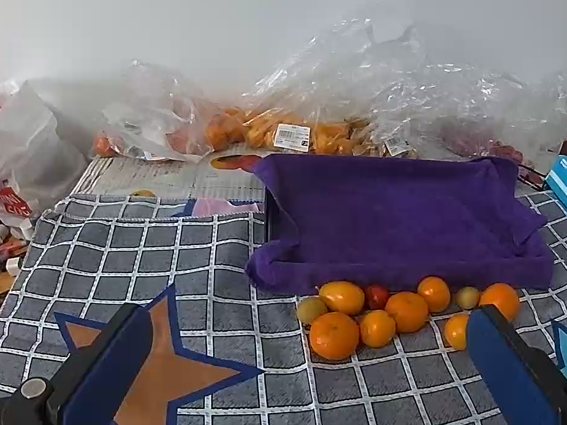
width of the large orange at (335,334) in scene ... 4.1cm.
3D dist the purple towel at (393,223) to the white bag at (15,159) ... 57.3cm.
